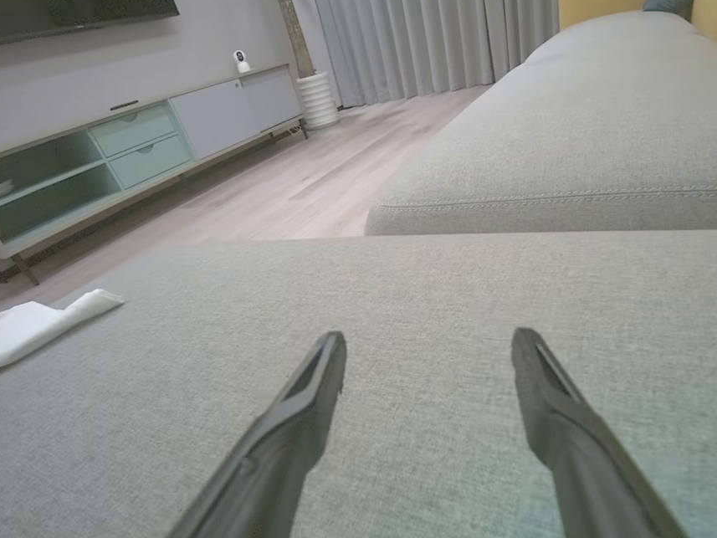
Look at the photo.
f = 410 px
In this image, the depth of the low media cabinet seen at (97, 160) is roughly 2074 millimeters.
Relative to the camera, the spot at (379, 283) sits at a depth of 262 millimeters.
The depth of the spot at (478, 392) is 152 millimeters.
